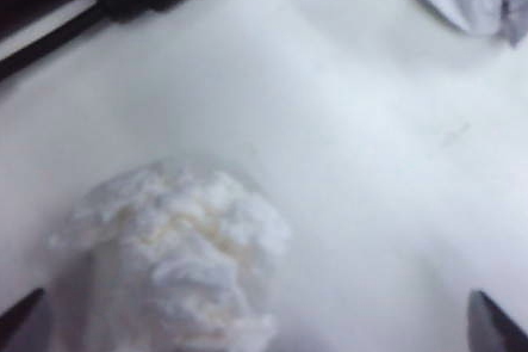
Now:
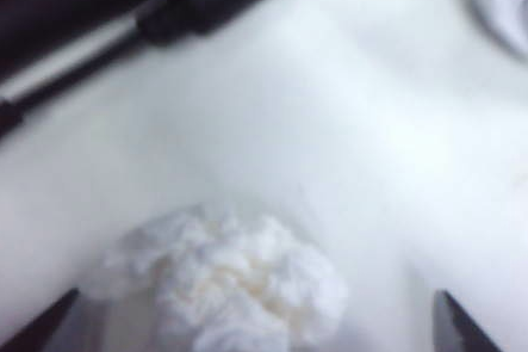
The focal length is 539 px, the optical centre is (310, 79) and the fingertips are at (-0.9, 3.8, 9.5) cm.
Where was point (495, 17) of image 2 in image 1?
out of view
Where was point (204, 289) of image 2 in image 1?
[163, 234]
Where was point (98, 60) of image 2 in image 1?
[61, 34]
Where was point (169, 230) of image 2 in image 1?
[131, 185]
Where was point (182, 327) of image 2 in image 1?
[143, 265]
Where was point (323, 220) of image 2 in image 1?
[273, 175]
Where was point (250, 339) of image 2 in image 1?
[201, 269]
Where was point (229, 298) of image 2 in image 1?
[184, 239]
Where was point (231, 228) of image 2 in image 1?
[186, 180]
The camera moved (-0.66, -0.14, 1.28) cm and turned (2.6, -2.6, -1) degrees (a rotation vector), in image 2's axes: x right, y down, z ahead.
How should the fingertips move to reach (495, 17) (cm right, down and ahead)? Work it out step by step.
Match in image 1: out of view, so can't triangulate
Estimated depth ≈ 13.3 cm
Right of the camera = (x - centre x) · depth / focal length = (495 - 310) · 13.3 / 539 = 4.6 cm
Down from the camera = (y - centre y) · depth / focal length = (17 - 79) · 13.3 / 539 = -1.5 cm
Offset = (right, down, depth) - fingertips = (4.6, -1.5, 13.3) - (-0.9, 3.8, 9.5) = (5.5, -5.3, 3.8) cm
Between the fingers? no
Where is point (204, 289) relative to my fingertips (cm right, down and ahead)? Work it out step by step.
Match in image 1: (163, 234)
Lens distortion: small
Corrected for the turn = (163, 234) rotated by (-2.6, 2.6, 1) degrees = (184, 257)
Disparity in y = 257 - 289 = -32 px
Pixels from centre = 257 - 79 = 178 px
Depth = (focal length · move down - pixels from centre · move ahead) / disparity = (539 · (-0.14) - 178 · 1.28) / (-32) = (-75.46 - 227.84) / (-32) = -303.3 / (-32) = 9.5 cm
Right of the camera = (x - centre x) · depth / focal length = (204 - 310) · 9.5 / 539 = -1.9 cm
Down from the camera = (y - centre y) · depth / focal length = (289 - 79) · 9.5 / 539 = 3.7 cm
Offset = (right, down, depth) - fingertips = (-1.9, 3.7, 9.5) - (-0.9, 3.8, 9.5) = (-1.0, -0.1, 0.0) cm
Between the fingers? yes
